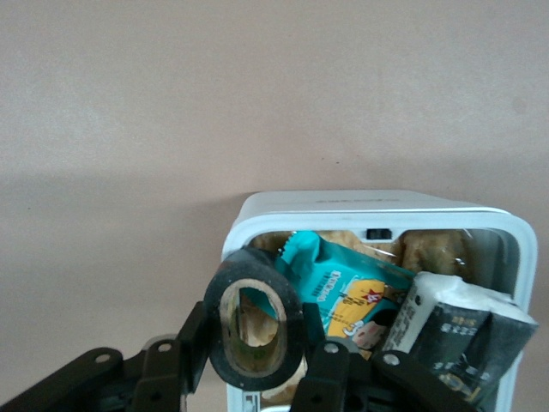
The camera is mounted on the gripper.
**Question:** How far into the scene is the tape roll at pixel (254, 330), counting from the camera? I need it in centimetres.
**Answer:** Somewhere near 18.8 cm.

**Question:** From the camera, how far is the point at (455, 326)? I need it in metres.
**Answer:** Estimated at 0.144 m.

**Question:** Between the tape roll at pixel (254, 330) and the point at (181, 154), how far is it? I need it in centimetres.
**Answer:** I'd say 14.3 cm.

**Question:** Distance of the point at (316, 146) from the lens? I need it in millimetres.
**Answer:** The point at (316, 146) sits about 258 mm away.

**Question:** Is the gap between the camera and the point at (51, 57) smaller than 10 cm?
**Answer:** no

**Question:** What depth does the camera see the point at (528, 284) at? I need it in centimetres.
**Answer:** Depth: 15.9 cm.

